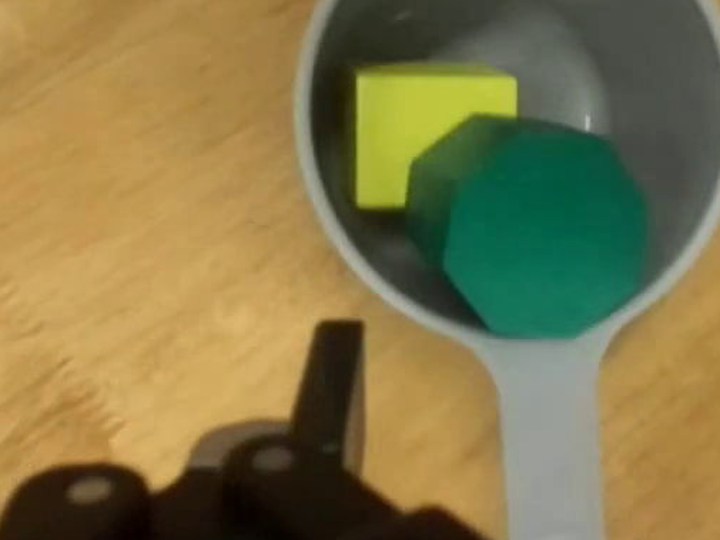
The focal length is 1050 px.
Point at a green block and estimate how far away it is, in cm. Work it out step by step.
Position in the image: (525, 217)
Opposite edges: (452, 282), (617, 155)
Size in the image = √((617 - 452)² + (282 - 155)²) = 208 px
Real size ≈ 3.6 cm
Distance from the camera = focal length × real size / size in the image = 1050 × 3.6 / 208 = 18.2 cm
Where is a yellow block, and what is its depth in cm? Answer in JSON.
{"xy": [418, 99], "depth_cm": 21.4}
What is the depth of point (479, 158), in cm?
18.2
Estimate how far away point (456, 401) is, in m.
0.254
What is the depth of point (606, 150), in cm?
18.4
